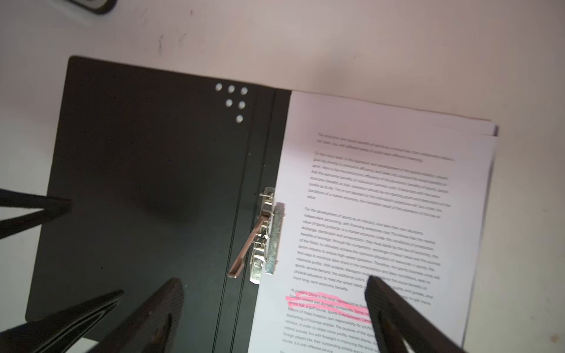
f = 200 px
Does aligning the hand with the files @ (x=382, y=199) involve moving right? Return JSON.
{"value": true}
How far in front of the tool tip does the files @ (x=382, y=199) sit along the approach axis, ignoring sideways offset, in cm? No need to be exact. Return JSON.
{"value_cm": 12}
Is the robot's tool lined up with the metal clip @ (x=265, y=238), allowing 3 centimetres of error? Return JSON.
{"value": false}
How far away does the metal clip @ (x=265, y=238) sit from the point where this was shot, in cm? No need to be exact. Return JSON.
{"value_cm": 22}
